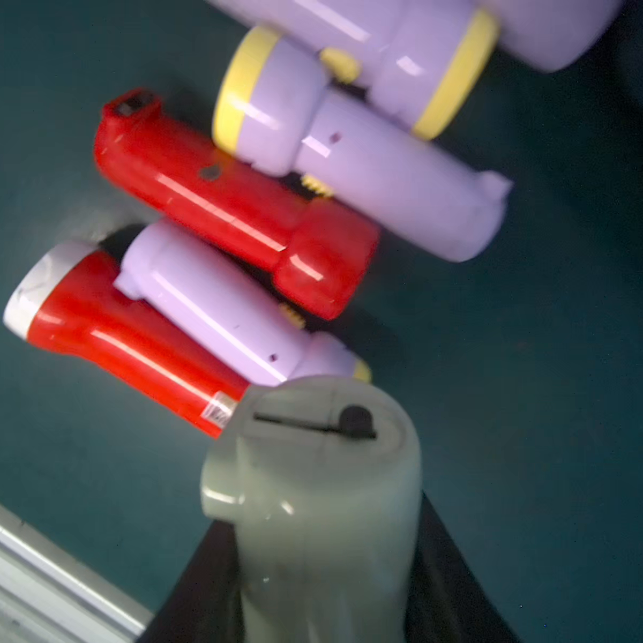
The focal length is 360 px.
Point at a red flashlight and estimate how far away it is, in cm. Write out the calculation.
Pixel: (303, 239)
Opposite edges: (99, 125), (361, 279)
Apparent size = sqrt((361 - 99)^2 + (279 - 125)^2) = 304 px
Actual size: about 12.0 cm
Distance = focal length * actual size / apparent size = 360 * 12.0 / 304 = 14.2 cm
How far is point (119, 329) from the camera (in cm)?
16.3
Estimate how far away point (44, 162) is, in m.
0.18
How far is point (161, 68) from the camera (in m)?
0.17
